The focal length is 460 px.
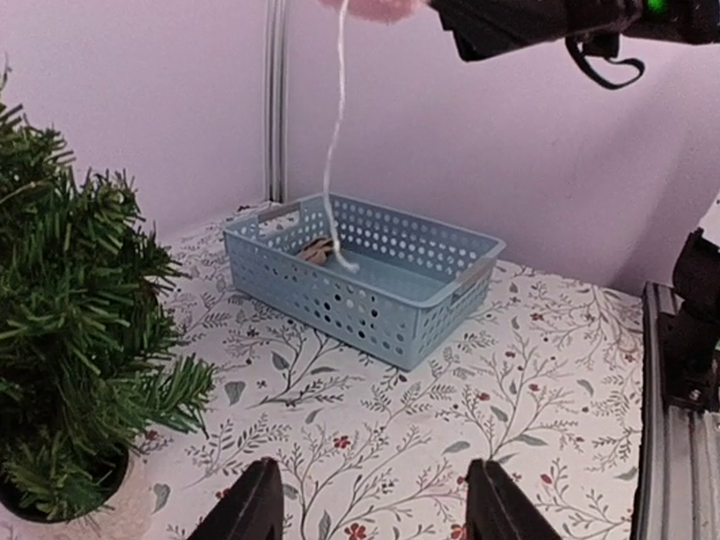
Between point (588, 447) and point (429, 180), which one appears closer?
point (588, 447)

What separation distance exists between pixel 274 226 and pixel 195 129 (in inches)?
10.88

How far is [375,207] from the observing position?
64.8 centimetres

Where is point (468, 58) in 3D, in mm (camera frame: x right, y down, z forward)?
(57, -111, 220)

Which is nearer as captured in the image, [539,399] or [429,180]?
[539,399]

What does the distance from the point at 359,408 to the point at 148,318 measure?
233 mm

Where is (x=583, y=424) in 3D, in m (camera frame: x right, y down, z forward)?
(0.204, 0.144, 0.375)

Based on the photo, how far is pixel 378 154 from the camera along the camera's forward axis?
81.2 centimetres

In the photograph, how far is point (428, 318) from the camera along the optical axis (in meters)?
0.430

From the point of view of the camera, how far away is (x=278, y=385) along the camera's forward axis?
421 mm

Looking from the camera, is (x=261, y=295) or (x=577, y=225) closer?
(x=261, y=295)

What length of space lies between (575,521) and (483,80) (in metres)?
0.621

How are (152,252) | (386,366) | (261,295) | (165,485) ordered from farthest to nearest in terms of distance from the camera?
(261,295) → (386,366) → (165,485) → (152,252)

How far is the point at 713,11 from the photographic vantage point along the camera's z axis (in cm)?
20.7

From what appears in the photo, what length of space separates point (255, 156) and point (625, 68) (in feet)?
2.260

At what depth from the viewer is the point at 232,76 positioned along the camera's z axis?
0.770 metres

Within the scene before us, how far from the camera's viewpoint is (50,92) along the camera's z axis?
49.1cm

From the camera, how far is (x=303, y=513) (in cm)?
29.4

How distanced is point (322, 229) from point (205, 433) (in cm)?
40.2

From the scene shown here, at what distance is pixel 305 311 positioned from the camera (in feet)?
1.661

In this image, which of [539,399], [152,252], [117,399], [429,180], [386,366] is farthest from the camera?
[429,180]

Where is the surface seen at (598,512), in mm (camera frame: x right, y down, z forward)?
(179, 186, 286)

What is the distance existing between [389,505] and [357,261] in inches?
15.94
